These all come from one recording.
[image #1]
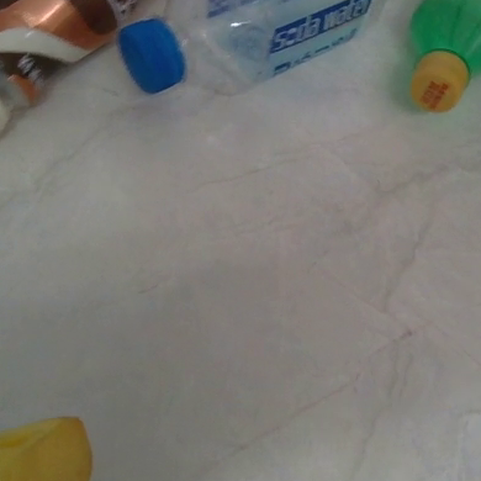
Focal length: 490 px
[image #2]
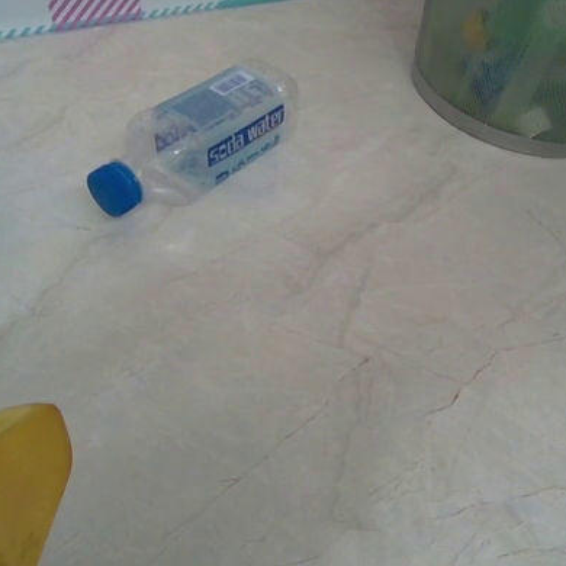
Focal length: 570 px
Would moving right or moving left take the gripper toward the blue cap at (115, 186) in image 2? left
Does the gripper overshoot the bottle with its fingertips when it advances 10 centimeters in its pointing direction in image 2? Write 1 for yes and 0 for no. 0
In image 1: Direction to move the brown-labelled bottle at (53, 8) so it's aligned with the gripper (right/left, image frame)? right
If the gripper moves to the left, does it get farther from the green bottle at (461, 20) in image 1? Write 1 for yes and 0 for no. 1
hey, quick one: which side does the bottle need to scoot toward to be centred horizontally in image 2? right
